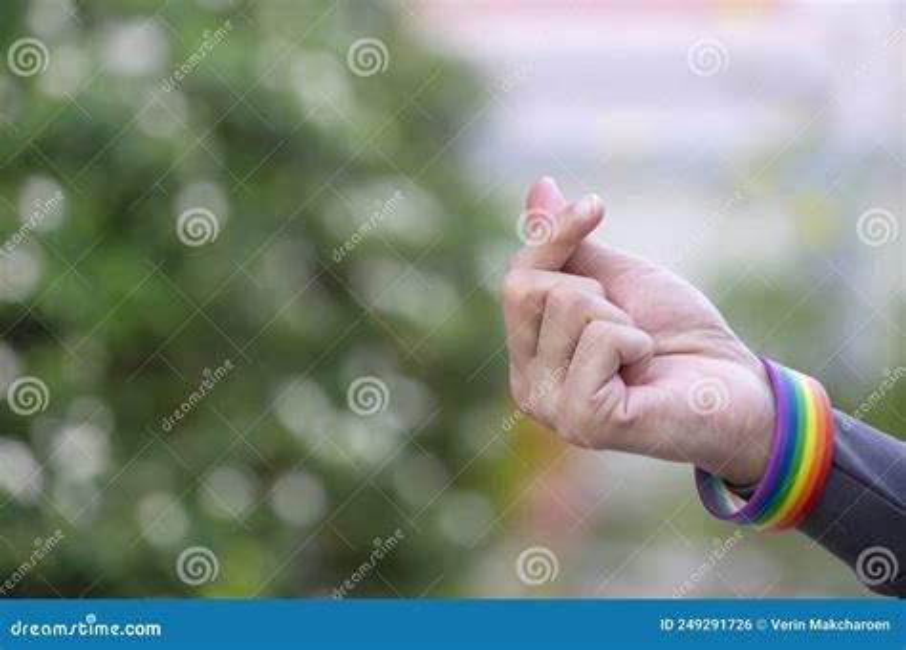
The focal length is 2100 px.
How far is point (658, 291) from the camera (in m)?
0.82
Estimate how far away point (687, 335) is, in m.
0.81
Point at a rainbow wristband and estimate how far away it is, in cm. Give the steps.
Location: (784, 459)
Endpoints: (750, 522), (820, 385)
Apparent span = √((820 − 750)² + (522 − 385)²) = 154 px
True span ≈ 5.8 cm
Distance from the camera = focal length × true span / apparent span = 2100 × 5.8 / 154 = 79.1 cm
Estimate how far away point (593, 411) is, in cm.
77.9
